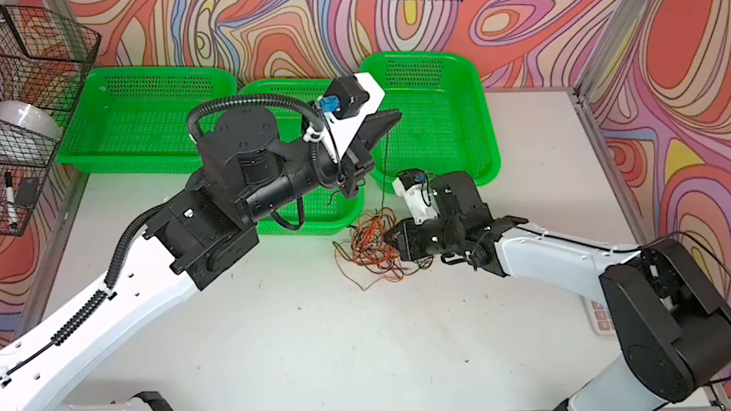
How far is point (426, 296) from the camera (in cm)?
90.6
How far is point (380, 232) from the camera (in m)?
0.929
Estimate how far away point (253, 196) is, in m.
0.495
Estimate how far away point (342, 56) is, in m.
1.214
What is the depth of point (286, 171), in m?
0.517
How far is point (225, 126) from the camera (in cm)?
45.3
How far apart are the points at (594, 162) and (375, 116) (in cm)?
78.5
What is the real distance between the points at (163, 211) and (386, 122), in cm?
24.9
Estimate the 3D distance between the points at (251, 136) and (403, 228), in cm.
44.5
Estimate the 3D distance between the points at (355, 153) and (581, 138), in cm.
86.8
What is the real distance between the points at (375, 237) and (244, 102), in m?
0.614
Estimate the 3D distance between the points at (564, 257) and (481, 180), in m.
0.401
